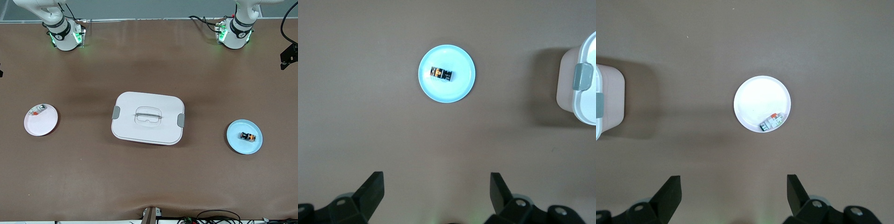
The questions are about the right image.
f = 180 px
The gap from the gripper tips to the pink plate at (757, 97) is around 44.7 centimetres.
